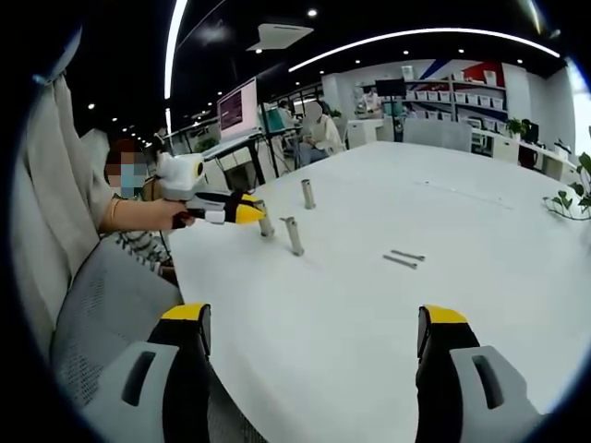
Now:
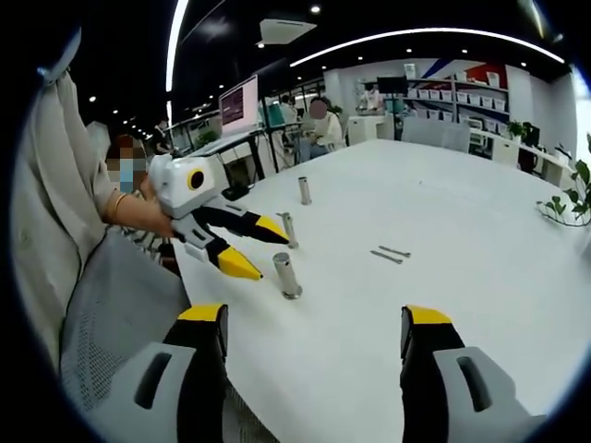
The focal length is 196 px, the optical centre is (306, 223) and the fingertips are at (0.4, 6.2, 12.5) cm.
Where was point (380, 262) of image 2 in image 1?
[393, 267]
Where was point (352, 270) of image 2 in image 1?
[363, 277]
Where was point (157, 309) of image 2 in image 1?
[152, 321]
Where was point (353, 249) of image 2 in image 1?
[362, 254]
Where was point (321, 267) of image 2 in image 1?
[330, 273]
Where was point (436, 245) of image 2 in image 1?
[448, 247]
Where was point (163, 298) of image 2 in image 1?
[160, 309]
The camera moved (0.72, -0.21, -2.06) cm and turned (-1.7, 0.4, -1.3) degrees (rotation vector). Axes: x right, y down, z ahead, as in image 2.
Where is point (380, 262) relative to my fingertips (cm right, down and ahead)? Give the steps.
Match in image 1: (393, 267)
Lens distortion: too large to triangulate
Depth by eye ~ 26.8 cm
Right of the camera ~ 10.8 cm
Down from the camera ~ 5.7 cm
From the fingertips = (right, down, depth) - fingertips = (10.8, 5.7, 26.8) - (0.4, 6.2, 12.5) = (10.4, -0.5, 14.3) cm
Between the fingers? no
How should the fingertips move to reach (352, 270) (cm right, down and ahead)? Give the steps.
Match in image 1: (363, 277)
Lens distortion: small
Corrected for the turn = (363, 277) rotated by (1.7, -0.4, 1.3) degrees = (360, 272)
Parallax in x = 360 - 352 = 8 px, too small to triangulate
Depth by eye ~ 26.6 cm
Right of the camera ~ 6.4 cm
Down from the camera ~ 6.6 cm
From the fingertips = (right, down, depth) - fingertips = (6.4, 6.6, 26.6) - (0.4, 6.2, 12.5) = (6.0, 0.4, 14.1) cm
Between the fingers? no
